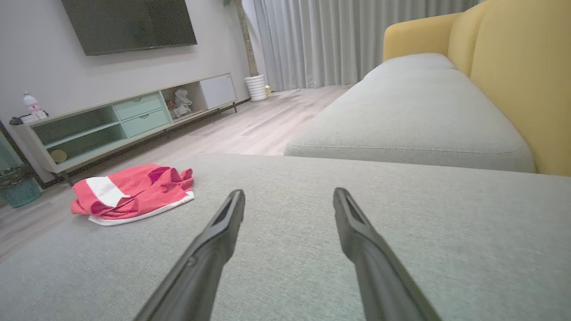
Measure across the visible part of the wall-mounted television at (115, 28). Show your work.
Actual span ≈ 116.9 cm
Endpoints: (72, 28), (192, 28)
Span in pixels = 192 − 72 = 120 px
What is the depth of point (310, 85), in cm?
374.6
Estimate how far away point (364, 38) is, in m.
3.073
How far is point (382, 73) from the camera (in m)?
1.276
